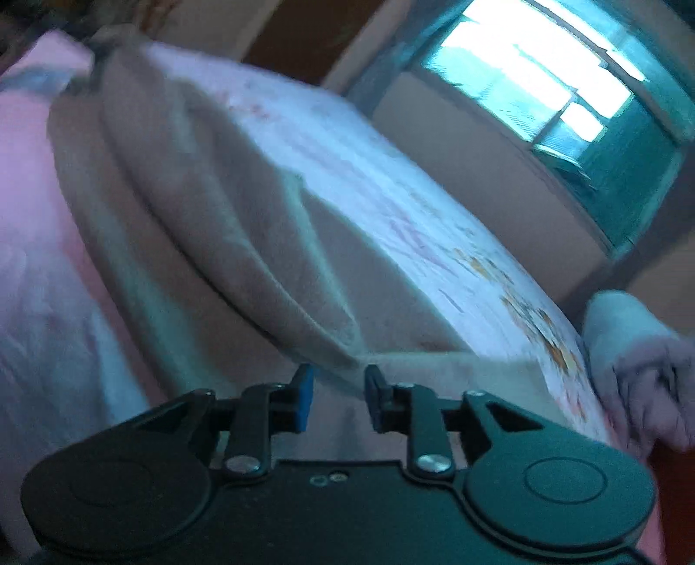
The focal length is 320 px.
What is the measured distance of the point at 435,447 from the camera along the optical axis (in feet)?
0.21

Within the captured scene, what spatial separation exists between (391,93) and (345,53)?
1.363 feet

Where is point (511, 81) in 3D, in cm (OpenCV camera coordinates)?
(94.1, -120.6, 134.3)

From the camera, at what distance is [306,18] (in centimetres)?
156.7

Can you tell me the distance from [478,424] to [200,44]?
255.9cm

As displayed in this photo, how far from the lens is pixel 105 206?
0.494 feet

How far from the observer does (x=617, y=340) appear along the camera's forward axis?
655 mm

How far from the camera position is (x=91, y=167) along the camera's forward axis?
0.16 m

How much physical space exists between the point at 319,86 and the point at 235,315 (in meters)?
2.00

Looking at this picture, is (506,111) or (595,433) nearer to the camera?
(595,433)

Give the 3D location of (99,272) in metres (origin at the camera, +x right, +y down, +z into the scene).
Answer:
(-0.123, -0.012, 0.129)

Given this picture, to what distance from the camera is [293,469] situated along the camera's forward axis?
0.186 feet

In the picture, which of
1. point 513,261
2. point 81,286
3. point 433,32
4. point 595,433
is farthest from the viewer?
point 433,32

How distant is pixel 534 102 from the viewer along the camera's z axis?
52.18 inches

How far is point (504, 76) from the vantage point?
53.29 inches

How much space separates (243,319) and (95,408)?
9.1 centimetres

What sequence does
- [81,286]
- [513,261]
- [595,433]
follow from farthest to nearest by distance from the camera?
[513,261]
[595,433]
[81,286]

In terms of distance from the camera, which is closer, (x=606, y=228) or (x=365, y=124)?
(x=365, y=124)

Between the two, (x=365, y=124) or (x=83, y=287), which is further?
(x=365, y=124)

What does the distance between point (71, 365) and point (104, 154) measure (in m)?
0.16

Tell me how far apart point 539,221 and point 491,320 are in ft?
4.33

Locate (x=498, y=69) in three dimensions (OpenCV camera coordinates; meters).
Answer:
(0.876, -1.289, 1.354)

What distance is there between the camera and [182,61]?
496 mm
